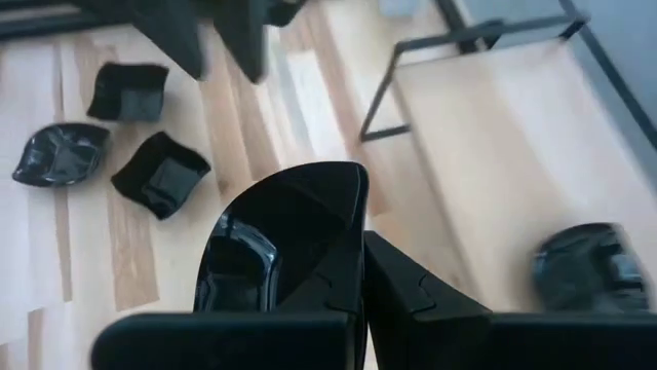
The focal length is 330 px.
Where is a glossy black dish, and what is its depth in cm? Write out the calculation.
Position in the image: (63, 155)
Edges: (61, 123), (61, 185)
Size in the image = 185 - 123 = 62 px
Physical size: about 7.6 cm
Distance = focal length * physical size / size in the image = 330 * 7.6 / 62 = 40.5 cm
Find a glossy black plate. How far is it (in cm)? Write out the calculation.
Position in the image: (128, 93)
Edges: (94, 91), (163, 93)
Size in the image = sqrt((163 - 94)^2 + (93 - 91)^2) = 69 px
Physical size: about 8.2 cm
Distance = focal length * physical size / size in the image = 330 * 8.2 / 69 = 39.2 cm
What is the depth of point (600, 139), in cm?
31.3
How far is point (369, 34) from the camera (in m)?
0.515
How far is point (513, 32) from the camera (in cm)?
33.0
